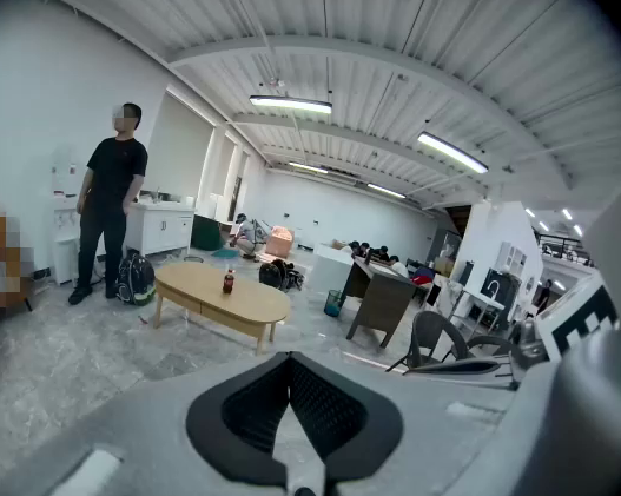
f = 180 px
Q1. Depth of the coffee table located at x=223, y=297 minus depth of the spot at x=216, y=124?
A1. My estimate is -2.16 m.

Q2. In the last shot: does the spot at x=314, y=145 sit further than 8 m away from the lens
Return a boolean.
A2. False

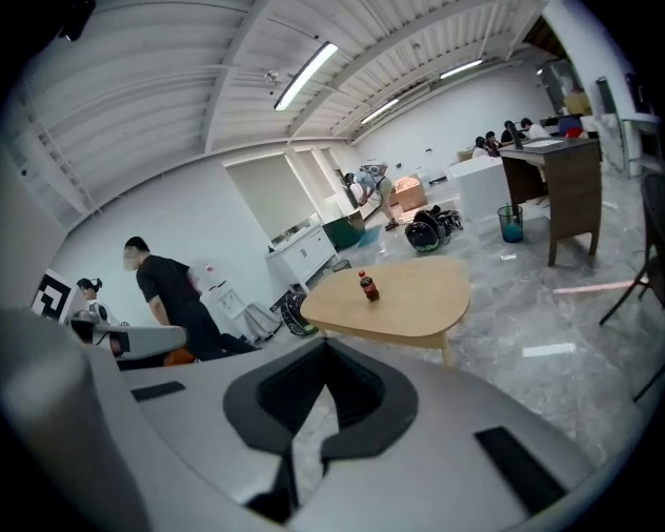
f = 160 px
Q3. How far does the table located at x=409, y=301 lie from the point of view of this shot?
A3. The depth is 0.63 m.

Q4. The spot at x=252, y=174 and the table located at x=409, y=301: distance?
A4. About 3.38 m apart.

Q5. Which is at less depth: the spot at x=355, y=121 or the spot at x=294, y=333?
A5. The nearer one is the spot at x=294, y=333.

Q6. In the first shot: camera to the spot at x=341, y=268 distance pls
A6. 2.79 m.

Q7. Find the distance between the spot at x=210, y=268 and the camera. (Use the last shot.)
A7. Around 1.70 m.

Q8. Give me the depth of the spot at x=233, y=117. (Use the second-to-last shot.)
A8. 3.24 m, roughly.

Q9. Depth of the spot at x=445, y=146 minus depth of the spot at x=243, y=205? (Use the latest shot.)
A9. Around 1.31 m, I think.

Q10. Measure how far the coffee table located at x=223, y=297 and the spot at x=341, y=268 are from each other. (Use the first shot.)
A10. I'd say 2.08 m.

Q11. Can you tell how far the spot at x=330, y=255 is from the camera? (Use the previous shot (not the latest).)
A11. Roughly 3.08 m.

